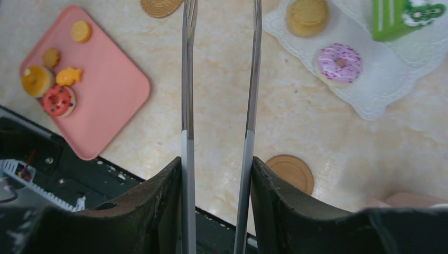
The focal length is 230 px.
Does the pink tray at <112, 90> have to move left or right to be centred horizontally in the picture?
right
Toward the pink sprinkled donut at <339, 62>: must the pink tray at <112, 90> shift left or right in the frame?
right
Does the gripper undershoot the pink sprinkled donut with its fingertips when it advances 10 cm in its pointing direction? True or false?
true
